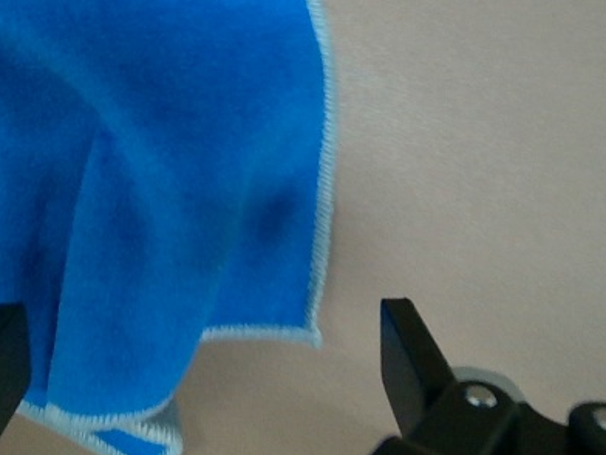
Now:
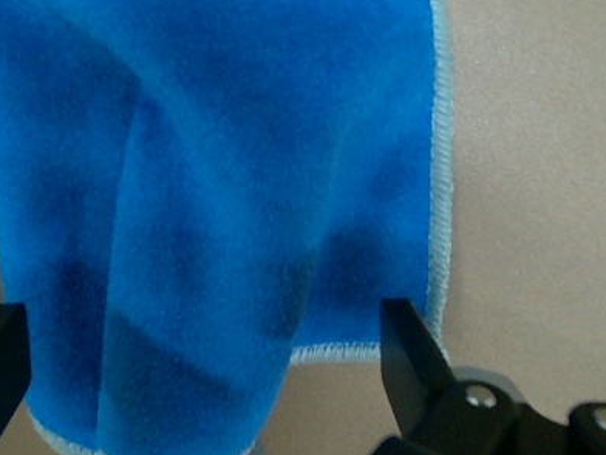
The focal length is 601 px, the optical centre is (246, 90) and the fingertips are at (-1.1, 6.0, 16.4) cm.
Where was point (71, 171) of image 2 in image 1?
[38, 182]
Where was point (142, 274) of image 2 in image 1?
[94, 266]
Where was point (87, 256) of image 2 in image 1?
[45, 250]
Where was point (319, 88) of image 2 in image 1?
[236, 134]
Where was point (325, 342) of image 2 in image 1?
[230, 324]
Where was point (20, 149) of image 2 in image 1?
out of view
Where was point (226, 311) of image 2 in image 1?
[157, 295]
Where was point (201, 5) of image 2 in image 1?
[153, 65]
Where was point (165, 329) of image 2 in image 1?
[109, 308]
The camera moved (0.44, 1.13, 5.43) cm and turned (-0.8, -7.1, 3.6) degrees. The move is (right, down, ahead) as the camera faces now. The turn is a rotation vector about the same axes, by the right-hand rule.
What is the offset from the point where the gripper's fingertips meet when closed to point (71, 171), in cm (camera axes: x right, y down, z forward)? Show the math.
Same point in image 1: (38, 182)
Lens distortion: small
Corrected for the turn = (38, 182) rotated by (0.8, 7.1, -3.6) degrees = (124, 181)
Parallax in x = 124 - 71 = 53 px
Pixels from centre = 124 - 246 = -122 px
Depth = (focal length × move right - pixels from centre × move ahead) / parallax = (601 × 0.44 - (-122) × 5.43) / 53 = (264.44 - (-662.46)) / 53 = 926.9 / 53 = 17.5 cm
Right of the camera = (x - centre x) × depth / focal length = (71 - 246) × 17.5 / 601 = -5.1 cm
Down from the camera = (y - centre y) × depth / focal length = (171 - 90) × 17.5 / 601 = 2.4 cm
Offset = (right, down, depth) - fingertips = (-5.1, 2.4, 17.5) - (-1.1, 6.0, 16.4) = (-4.0, -3.6, 1.1) cm
Is that point where the fingertips would close? no
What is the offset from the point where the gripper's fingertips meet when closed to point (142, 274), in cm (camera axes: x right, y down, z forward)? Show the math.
Same point in image 1: (94, 266)
Lens distortion: small
Corrected for the turn = (94, 266) rotated by (0.8, 7.1, -3.6) degrees = (182, 260)
Parallax in x = 182 - 142 = 40 px
Pixels from centre = 182 - 246 = -64 px
Depth = (focal length × move right - pixels from centre × move ahead) / parallax = (601 × 0.44 - (-64) × 5.43) / 40 = (264.44 - (-347.52)) / 40 = 611.96 / 40 = 15.3 cm
Right of the camera = (x - centre x) × depth / focal length = (142 - 246) × 15.3 / 601 = -2.6 cm
Down from the camera = (y - centre y) × depth / focal length = (274 - 90) × 15.3 / 601 = 4.7 cm
Offset = (right, down, depth) - fingertips = (-2.6, 4.7, 15.3) - (-1.1, 6.0, 16.4) = (-1.5, -1.3, -1.1) cm
Is that point where the fingertips would close? maybe
